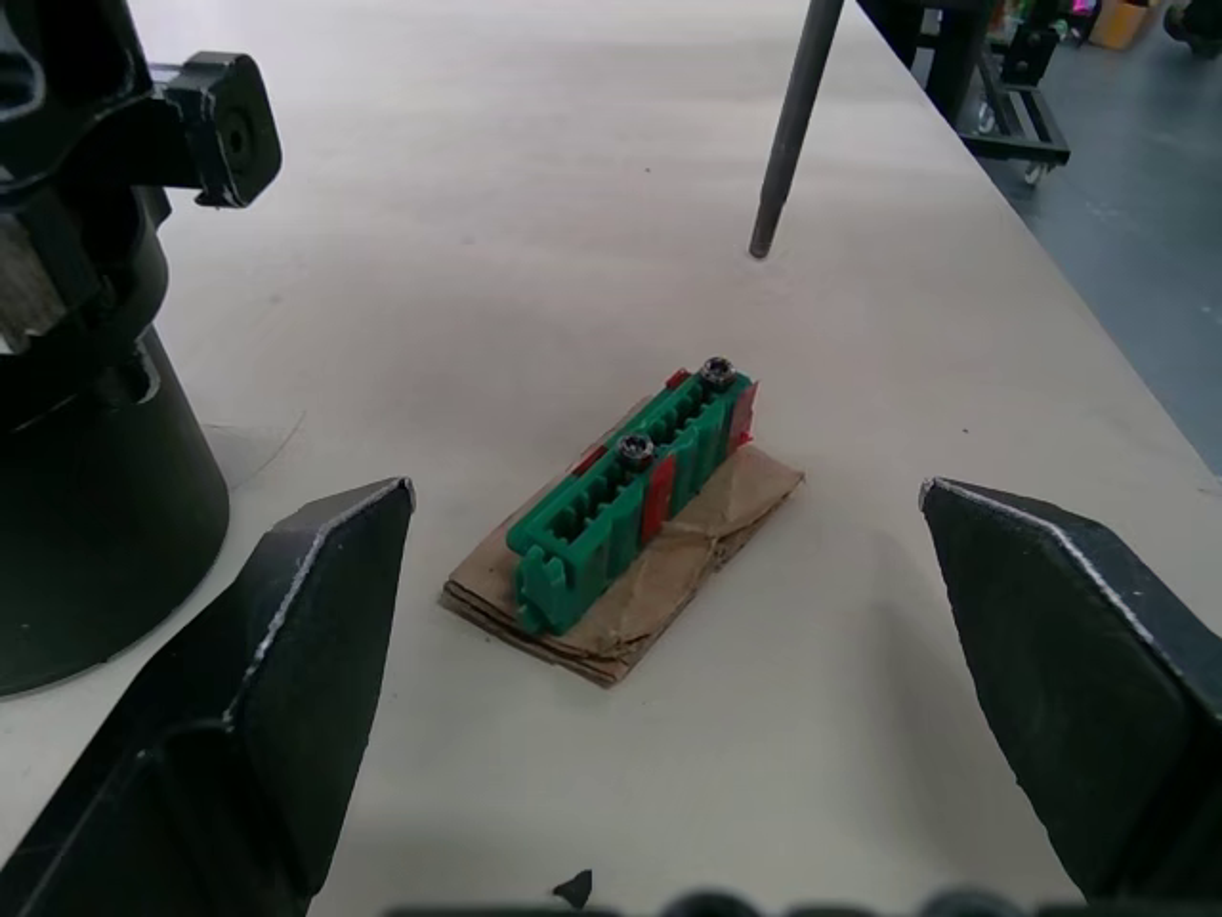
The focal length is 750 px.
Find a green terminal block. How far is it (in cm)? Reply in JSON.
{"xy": [587, 530], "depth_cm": 9.3}
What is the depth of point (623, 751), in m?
0.09
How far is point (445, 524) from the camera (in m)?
0.11
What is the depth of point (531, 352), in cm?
14.1
